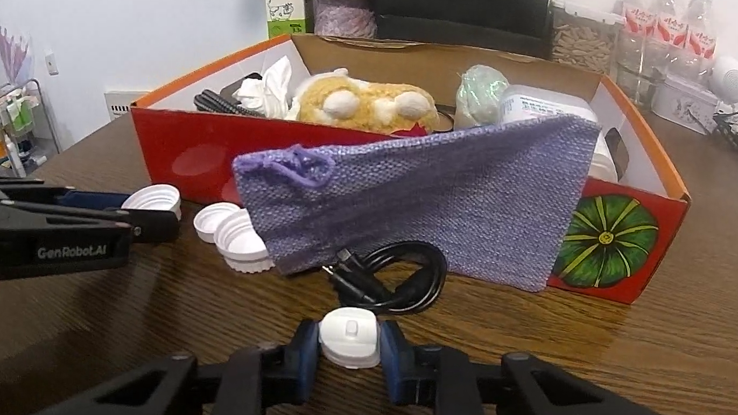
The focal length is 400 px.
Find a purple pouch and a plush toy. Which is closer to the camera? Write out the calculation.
Purple pouch: at (418, 196), depth ≈ 16.7 cm
Plush toy: at (370, 104), depth ≈ 27.4 cm
Compare the depths: 16.7 < 27.4
Closer: purple pouch
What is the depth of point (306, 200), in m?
0.15
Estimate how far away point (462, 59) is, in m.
0.34
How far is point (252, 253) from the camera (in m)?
0.20
